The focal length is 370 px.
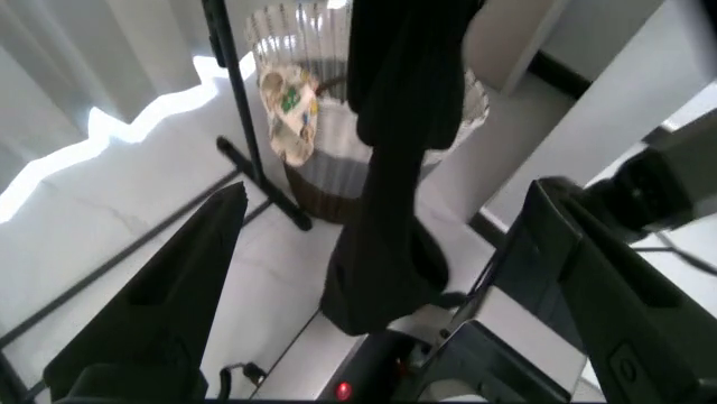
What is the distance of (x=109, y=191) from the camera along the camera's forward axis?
0.995 m

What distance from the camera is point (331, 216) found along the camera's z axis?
0.982 meters

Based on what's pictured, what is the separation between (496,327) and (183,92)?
3.571ft

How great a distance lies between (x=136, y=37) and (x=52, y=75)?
0.210m

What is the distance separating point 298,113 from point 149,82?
64.8 cm

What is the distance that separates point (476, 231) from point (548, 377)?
67.5 centimetres

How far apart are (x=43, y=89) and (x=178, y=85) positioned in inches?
12.83

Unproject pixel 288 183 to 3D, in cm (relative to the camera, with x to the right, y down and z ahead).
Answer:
(-20.1, -6.0, 108.0)

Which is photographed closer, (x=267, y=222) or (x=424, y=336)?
(x=424, y=336)

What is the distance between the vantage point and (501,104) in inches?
52.59

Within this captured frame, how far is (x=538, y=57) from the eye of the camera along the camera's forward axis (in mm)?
1379

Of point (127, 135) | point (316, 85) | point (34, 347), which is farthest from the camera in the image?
point (127, 135)

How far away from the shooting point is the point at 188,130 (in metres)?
1.115

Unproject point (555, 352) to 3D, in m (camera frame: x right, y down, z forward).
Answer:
(0.228, 0.171, 0.415)

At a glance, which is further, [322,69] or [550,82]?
[550,82]

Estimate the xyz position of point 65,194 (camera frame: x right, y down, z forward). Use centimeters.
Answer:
(-78.8, -2.5, 97.2)

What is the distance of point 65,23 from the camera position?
0.781 meters

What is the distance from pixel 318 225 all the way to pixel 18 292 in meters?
0.732

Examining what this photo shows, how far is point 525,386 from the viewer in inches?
15.97

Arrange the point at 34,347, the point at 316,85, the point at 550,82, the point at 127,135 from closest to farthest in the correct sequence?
the point at 316,85 → the point at 34,347 → the point at 127,135 → the point at 550,82

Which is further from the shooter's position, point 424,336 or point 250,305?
point 250,305

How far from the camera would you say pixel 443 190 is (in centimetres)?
112.5

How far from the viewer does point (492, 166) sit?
1.193 meters
